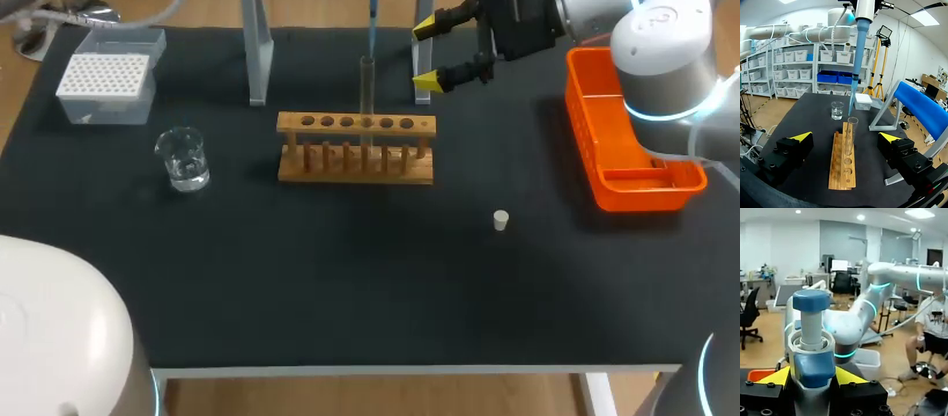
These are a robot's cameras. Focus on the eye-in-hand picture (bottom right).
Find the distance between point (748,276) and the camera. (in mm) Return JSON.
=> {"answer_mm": 3774}
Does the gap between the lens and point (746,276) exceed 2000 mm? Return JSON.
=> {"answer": true}
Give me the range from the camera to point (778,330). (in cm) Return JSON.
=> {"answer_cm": 271.0}
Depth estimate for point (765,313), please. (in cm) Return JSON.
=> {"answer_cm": 341.1}
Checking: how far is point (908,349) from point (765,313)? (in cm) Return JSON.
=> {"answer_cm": 304.4}
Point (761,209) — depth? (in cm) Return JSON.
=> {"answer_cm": 300.3}
